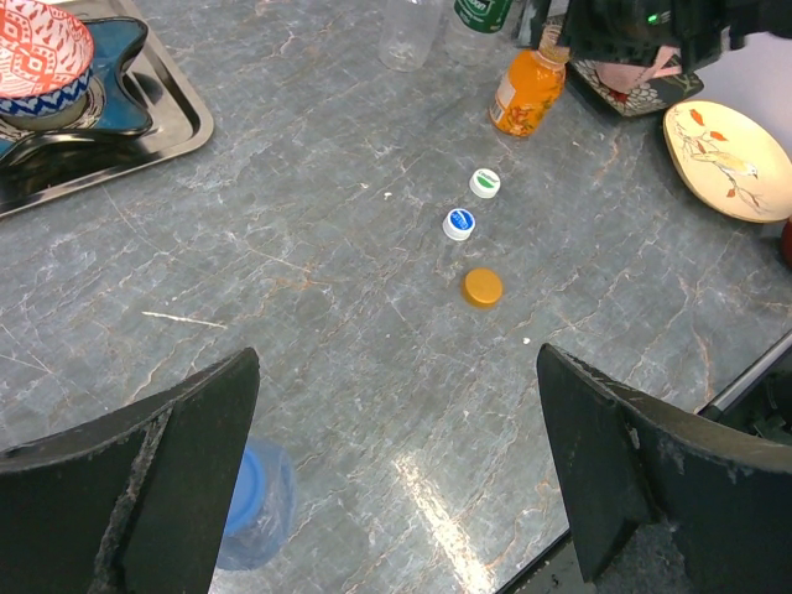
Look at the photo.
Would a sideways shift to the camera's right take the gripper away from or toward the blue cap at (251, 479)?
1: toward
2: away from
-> 2
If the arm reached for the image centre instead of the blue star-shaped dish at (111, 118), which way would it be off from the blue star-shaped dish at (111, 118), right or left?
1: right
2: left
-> 1
